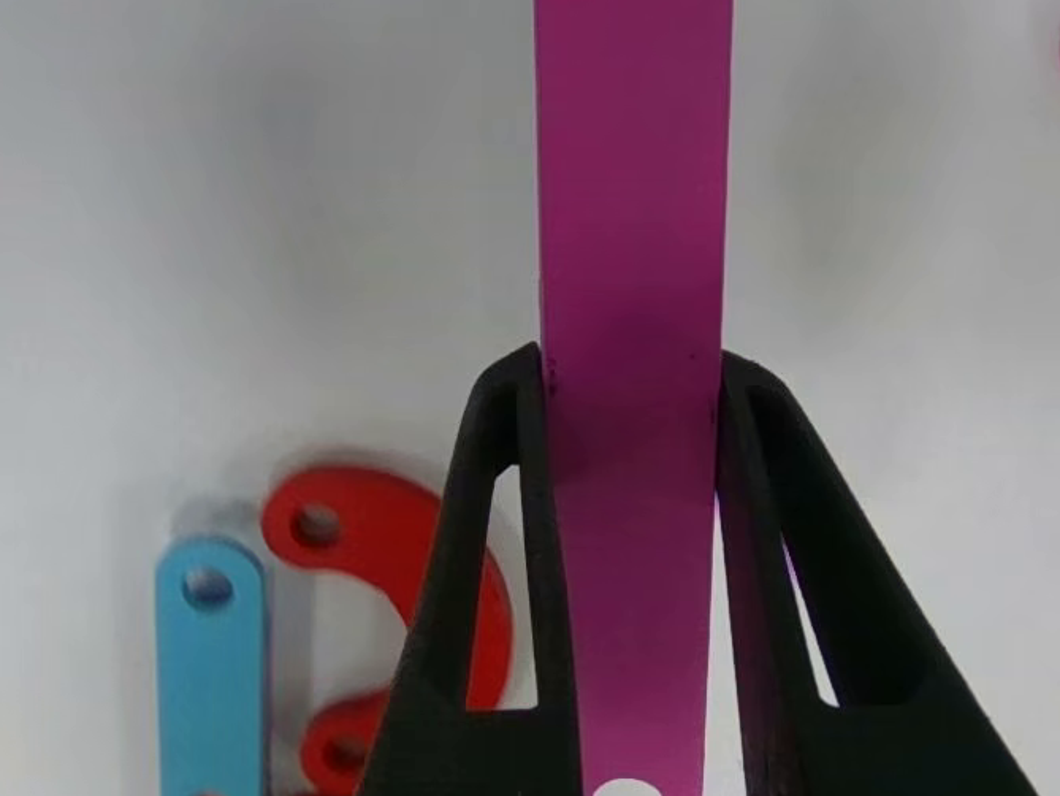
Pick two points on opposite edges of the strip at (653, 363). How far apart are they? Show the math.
Real size ≈ 2.1 cm
Endpoints: (542, 363), (720, 363)
Size in pixels = 720 − 542 = 178 px
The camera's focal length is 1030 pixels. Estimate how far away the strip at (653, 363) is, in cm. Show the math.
Distance from the camera = focal length × real size / size in pixels = 1030 × 2.1 / 178 = 12.2 cm
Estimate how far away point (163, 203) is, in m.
0.180
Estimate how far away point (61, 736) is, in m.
0.214
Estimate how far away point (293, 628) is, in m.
0.205
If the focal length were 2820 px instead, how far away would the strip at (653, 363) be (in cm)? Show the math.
Distance from the camera = focal length × real size / size in pixels = 2820 × 2.1 / 178 = 33.3 cm
